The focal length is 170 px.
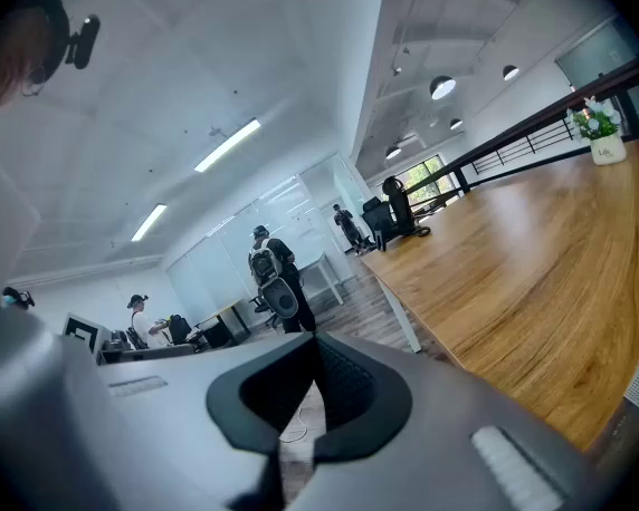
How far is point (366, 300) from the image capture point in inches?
80.25

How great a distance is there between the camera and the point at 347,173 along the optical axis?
3.08 m

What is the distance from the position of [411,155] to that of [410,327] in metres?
5.98

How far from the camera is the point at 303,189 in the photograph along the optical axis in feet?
10.44

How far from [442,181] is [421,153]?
141.7 cm

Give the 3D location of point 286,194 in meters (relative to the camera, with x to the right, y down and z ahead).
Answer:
(-0.655, -1.216, 3.218)

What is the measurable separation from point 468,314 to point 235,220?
12.581 ft

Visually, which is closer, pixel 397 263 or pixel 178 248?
pixel 397 263

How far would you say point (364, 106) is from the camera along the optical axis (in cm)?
160.0

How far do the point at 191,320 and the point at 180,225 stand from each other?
2519mm

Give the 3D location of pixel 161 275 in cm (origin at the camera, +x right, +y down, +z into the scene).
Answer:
(-441.4, 57.7, 367.5)

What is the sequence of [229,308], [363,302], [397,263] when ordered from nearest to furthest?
1. [397,263]
2. [363,302]
3. [229,308]

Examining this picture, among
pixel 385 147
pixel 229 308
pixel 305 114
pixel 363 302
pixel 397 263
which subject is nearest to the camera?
pixel 397 263

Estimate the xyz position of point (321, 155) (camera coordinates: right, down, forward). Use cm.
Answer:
(4.0, -194.9, 300.1)

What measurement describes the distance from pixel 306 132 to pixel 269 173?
113.4 centimetres

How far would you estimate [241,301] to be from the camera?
3.50m

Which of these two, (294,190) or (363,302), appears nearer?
(363,302)

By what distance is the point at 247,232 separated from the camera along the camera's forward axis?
3.36m

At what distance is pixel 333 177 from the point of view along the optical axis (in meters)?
3.33

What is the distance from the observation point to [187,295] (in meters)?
3.68

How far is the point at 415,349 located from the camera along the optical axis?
37.49 inches

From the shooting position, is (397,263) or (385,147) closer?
(397,263)

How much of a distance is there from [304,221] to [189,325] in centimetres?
421.6
